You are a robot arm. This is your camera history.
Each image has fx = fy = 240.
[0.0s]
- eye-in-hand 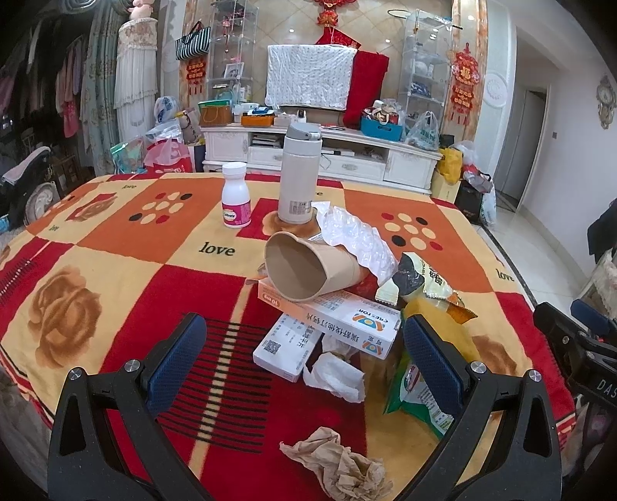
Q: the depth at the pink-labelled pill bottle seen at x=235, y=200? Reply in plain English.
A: Judging by eye, the pink-labelled pill bottle seen at x=235, y=200 is 37.0 centimetres from the camera.
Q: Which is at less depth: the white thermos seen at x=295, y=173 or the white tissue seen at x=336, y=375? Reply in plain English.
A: The nearer to the camera, of the white thermos seen at x=295, y=173 and the white tissue seen at x=336, y=375, is the white tissue.
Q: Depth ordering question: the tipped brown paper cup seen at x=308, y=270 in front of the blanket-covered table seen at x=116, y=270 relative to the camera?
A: Yep.
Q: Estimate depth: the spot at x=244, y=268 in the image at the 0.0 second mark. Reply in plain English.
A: The spot at x=244, y=268 in the image at the 0.0 second mark sits 31.7 centimetres from the camera.
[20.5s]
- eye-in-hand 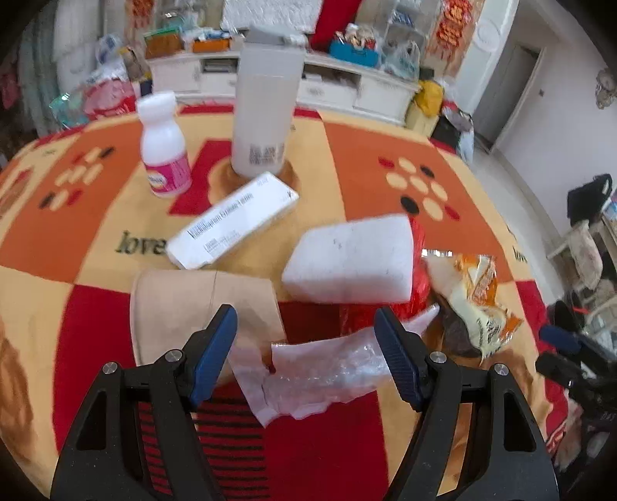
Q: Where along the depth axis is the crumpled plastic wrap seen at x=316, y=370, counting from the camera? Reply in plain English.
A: The camera sees the crumpled plastic wrap seen at x=316, y=370 at a depth of 11.2 centimetres.
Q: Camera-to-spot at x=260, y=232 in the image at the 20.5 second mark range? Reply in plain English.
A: The estimated depth of the spot at x=260, y=232 in the image at the 20.5 second mark from the camera is 21.1 centimetres.
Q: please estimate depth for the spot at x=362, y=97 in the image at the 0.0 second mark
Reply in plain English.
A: The z-distance from the camera to the spot at x=362, y=97 in the image at the 0.0 second mark is 162.0 centimetres.
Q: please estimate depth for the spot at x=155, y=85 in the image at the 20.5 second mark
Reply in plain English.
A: Looking through the camera, the spot at x=155, y=85 in the image at the 20.5 second mark is about 113.1 centimetres away.
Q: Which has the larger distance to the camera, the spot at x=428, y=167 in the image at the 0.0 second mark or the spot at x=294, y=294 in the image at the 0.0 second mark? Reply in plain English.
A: From the camera's viewpoint, the farther of the spot at x=428, y=167 in the image at the 0.0 second mark and the spot at x=294, y=294 in the image at the 0.0 second mark is the spot at x=428, y=167 in the image at the 0.0 second mark.
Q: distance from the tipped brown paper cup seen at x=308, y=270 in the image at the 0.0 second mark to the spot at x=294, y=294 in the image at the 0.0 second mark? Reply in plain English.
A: A straight line from the tipped brown paper cup seen at x=308, y=270 in the image at the 0.0 second mark to the spot at x=294, y=294 in the image at the 0.0 second mark would be 3.0 centimetres long.
